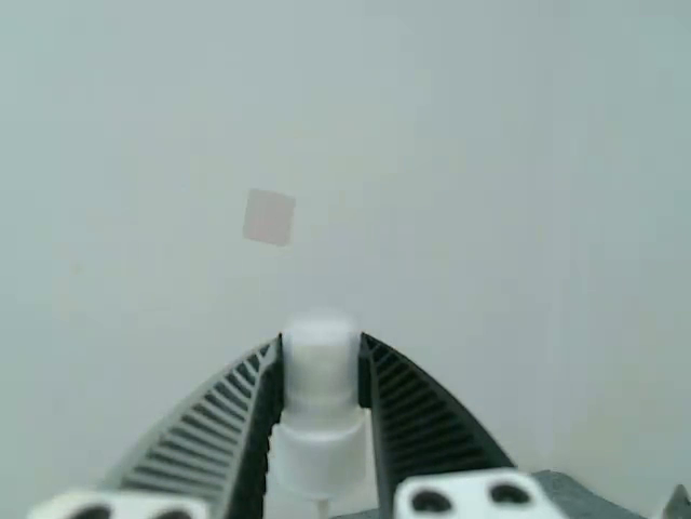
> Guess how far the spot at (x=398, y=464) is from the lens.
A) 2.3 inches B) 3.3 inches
B
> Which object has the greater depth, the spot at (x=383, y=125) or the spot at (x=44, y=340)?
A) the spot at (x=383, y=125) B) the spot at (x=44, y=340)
A
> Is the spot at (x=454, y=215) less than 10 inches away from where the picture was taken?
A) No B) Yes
A
